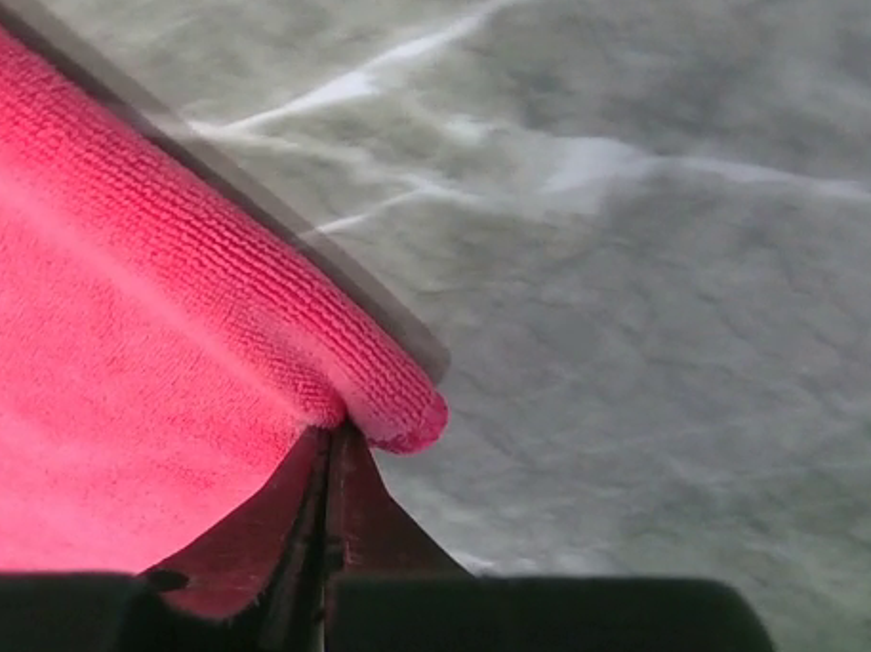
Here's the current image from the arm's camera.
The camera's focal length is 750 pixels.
Q1. From the wrist camera, does the red towel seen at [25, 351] show up left or right of the gripper?
A1. left

Q2. How far should I advance the hand so its fingertips are level with the red towel? I need it in inches. Digits only.
A2. 0.4

